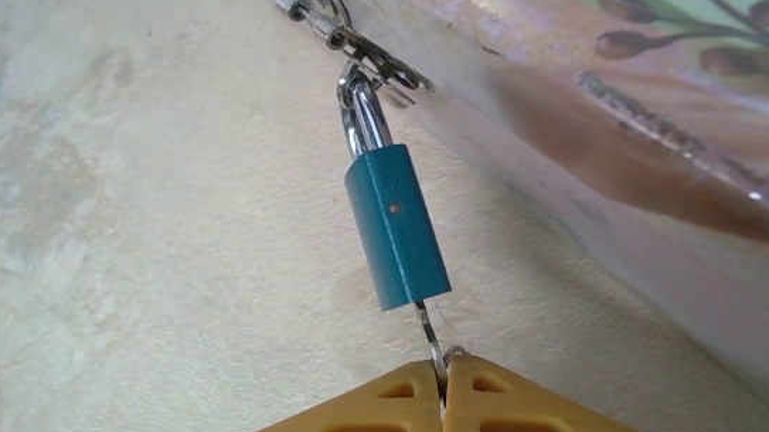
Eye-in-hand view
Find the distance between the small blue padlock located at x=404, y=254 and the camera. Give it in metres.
0.083
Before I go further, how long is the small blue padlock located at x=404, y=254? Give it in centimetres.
4.0
